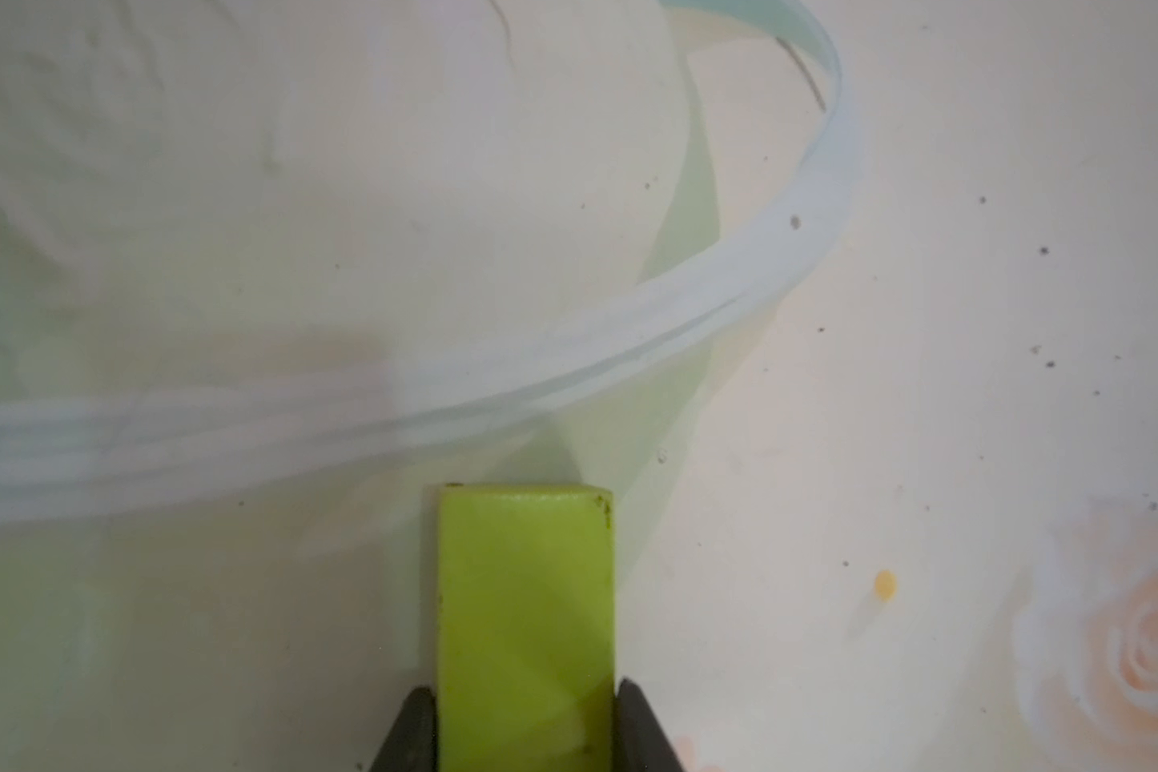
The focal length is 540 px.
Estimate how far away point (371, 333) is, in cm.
10.0
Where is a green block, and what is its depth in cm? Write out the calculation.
Location: (527, 541)
Edge pixels: (437, 691), (612, 691)
Apparent size = 612 - 437 = 175 px
Physical size ≈ 2.9 cm
Distance from the camera = focal length · physical size / apparent size = 540 · 2.9 / 175 = 8.9 cm
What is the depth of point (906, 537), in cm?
12.5
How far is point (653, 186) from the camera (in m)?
0.114
